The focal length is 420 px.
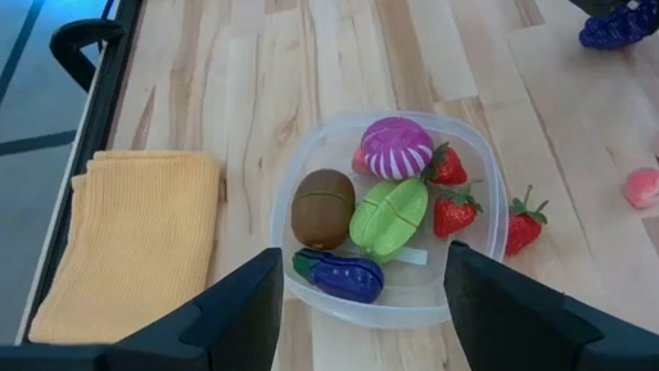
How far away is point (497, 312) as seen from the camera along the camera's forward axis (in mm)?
78

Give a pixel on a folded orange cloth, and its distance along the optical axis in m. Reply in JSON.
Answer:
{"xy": [132, 245], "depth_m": 0.359}

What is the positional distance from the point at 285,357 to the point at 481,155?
0.217 meters

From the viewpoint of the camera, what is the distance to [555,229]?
33.0 cm

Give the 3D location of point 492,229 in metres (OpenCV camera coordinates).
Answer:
(0.115, 0.031, 0.295)

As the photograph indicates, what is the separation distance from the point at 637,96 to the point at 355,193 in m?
0.273

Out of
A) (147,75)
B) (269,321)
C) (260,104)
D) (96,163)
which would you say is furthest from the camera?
(147,75)

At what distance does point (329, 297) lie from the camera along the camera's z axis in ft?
0.950

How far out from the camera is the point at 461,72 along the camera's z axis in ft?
1.396

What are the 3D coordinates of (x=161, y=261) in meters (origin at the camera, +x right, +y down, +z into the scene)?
(-0.143, 0.064, 0.348)

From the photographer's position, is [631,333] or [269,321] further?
[269,321]

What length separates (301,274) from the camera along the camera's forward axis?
0.326 metres

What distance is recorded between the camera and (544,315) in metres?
0.067

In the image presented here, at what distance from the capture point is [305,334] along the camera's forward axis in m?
0.323

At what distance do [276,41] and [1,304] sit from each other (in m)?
1.445

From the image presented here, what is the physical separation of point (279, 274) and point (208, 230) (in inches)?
11.36

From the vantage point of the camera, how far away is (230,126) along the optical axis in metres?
0.444

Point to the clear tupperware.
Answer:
(386,220)

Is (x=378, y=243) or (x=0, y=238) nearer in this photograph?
(x=378, y=243)
